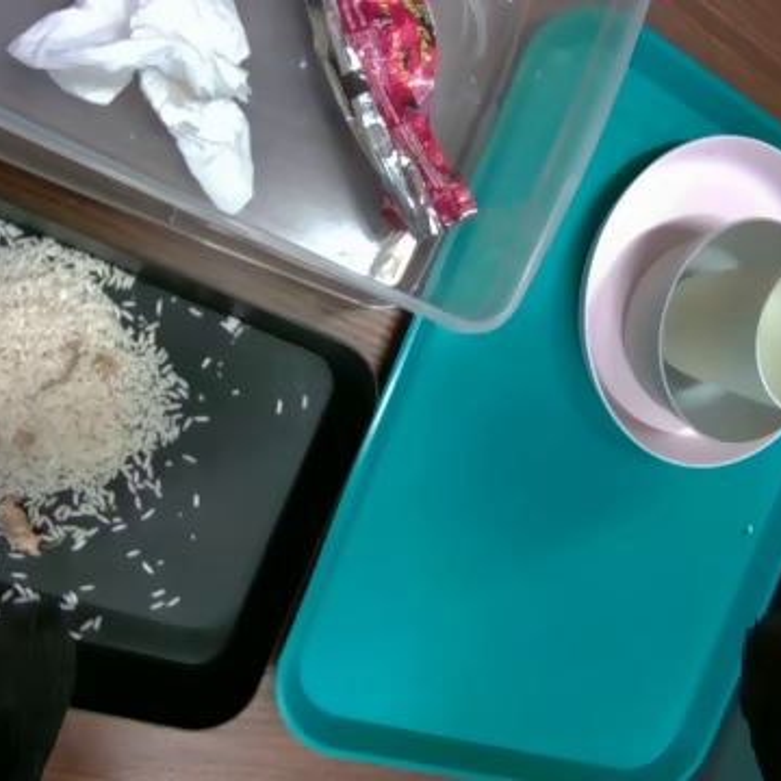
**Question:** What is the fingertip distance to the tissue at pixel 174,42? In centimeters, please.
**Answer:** 24cm

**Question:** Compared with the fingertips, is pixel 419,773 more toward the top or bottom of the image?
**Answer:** Bottom

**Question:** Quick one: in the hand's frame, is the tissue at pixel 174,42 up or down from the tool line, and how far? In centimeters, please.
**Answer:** 7cm up

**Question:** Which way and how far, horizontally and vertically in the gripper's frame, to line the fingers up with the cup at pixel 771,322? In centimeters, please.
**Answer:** 17cm right; 4cm down

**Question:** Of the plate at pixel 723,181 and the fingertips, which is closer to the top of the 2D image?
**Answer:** The plate at pixel 723,181

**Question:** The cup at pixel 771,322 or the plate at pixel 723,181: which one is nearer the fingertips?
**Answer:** The cup

